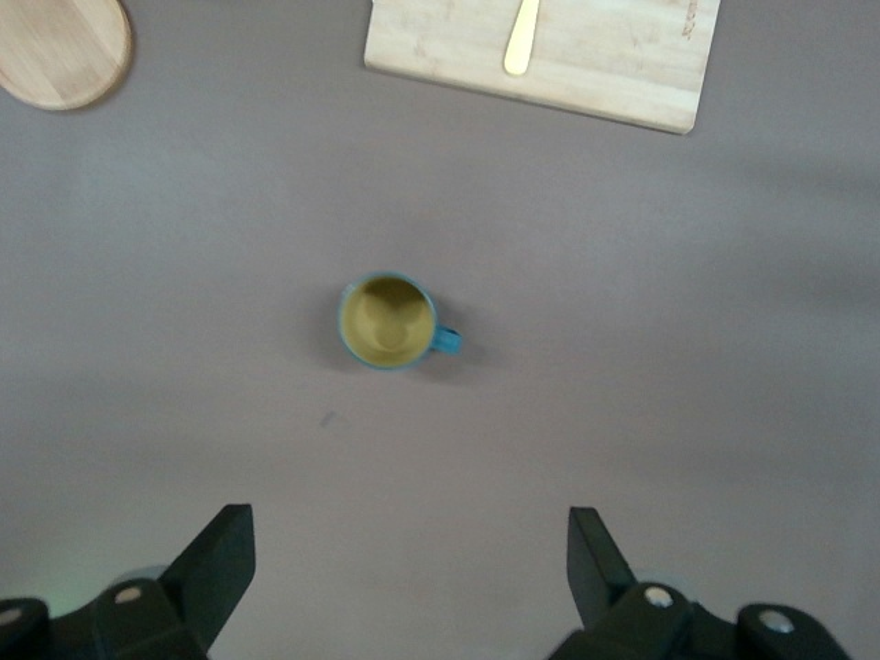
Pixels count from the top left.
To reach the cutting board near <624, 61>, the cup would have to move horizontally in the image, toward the right.
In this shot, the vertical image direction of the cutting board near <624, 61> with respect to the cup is up.
